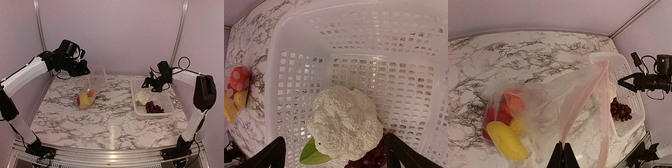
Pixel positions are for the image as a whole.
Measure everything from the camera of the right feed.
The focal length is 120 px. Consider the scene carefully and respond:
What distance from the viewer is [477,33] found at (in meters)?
0.36

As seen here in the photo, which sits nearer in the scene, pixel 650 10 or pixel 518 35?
pixel 518 35

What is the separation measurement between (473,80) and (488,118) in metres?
0.14

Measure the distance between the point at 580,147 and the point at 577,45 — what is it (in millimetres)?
462

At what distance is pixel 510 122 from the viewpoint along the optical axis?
0.27 meters

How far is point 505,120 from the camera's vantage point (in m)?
0.27

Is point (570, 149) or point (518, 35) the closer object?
point (570, 149)

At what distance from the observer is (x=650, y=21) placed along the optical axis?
50.0 cm

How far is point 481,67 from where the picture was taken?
1.108 feet

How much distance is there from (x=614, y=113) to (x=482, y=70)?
54.9cm

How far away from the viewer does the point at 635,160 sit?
0.48 m

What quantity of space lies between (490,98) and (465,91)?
3.68 inches

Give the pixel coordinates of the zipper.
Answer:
(580, 103)

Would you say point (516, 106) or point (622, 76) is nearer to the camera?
point (516, 106)

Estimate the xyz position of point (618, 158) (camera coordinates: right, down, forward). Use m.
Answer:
(0.270, 0.347, 0.449)

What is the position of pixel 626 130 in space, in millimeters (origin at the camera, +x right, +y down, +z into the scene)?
(256, 177, 399)

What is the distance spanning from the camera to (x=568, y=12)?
0.46 m

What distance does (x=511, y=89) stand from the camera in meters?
0.35

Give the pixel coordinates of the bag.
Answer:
(553, 98)
